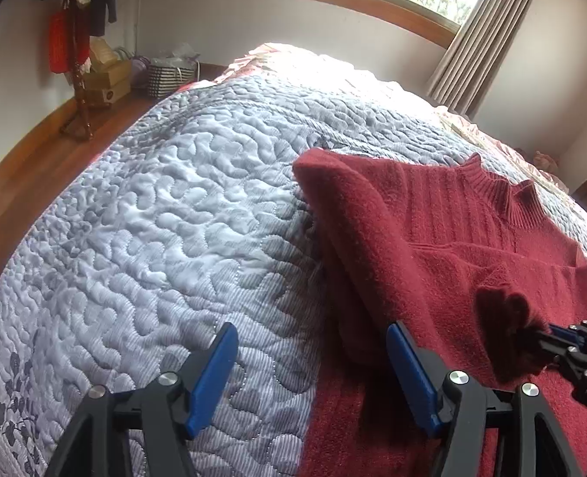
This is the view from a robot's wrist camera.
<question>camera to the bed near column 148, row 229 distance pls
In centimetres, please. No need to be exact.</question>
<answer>About 19 cm</answer>
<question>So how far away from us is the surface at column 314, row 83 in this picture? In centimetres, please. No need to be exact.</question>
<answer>About 85 cm</answer>
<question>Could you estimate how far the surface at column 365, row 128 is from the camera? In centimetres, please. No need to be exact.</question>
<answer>About 32 cm</answer>
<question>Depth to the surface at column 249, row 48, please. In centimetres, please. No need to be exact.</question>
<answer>About 149 cm</answer>
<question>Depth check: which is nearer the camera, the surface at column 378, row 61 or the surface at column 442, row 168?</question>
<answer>The surface at column 442, row 168</answer>
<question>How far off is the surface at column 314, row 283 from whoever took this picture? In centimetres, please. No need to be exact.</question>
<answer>About 17 cm</answer>
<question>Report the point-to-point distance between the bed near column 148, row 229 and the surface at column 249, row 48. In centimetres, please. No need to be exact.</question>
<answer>About 186 cm</answer>
